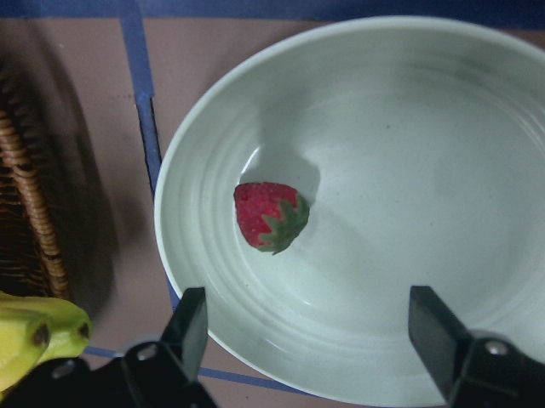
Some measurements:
measured fingertip distance to the strawberry (m)	0.04
